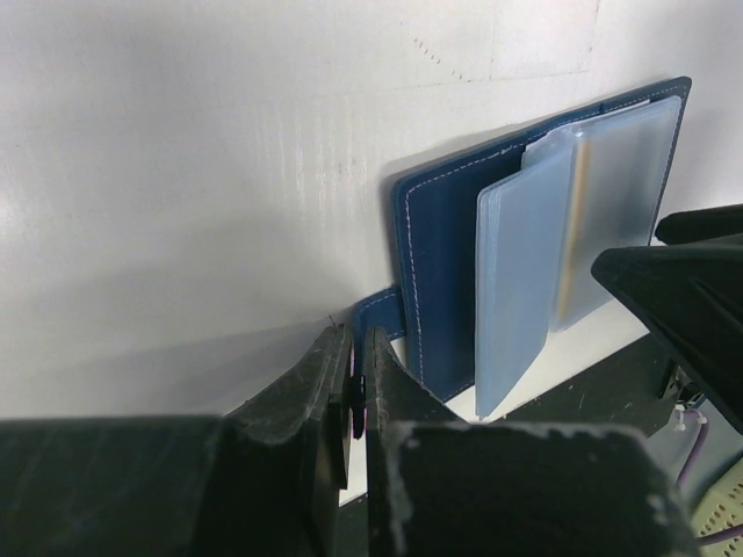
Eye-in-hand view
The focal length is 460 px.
Prompt: Along the line the hand is pointing, how far ahead of the fingertips does the card holder seen at (434,200) lie? I need it in mm. Just the number.
Response: 30

Prompt: Quick one: is the card holder seen at (434,200) leftward of the tool tip? Write 1 for yes and 0 for no.
Response: 0

